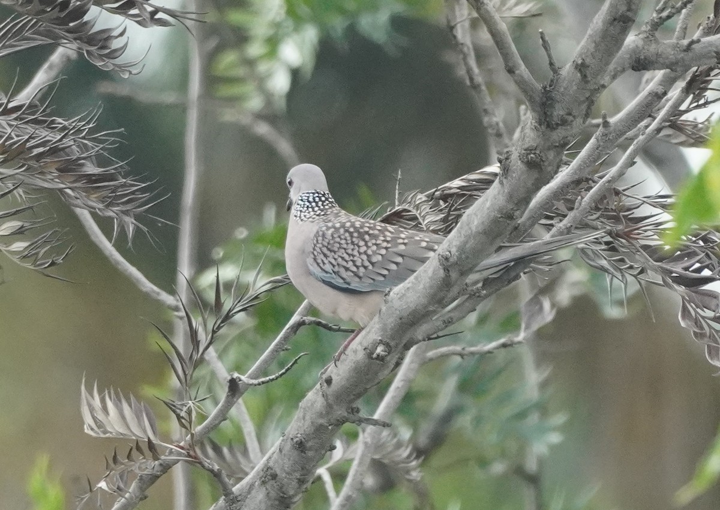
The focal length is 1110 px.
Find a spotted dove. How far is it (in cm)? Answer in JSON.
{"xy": [360, 251], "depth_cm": 92.3}
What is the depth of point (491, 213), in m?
0.700
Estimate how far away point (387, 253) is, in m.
0.902
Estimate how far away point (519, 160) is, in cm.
68.2
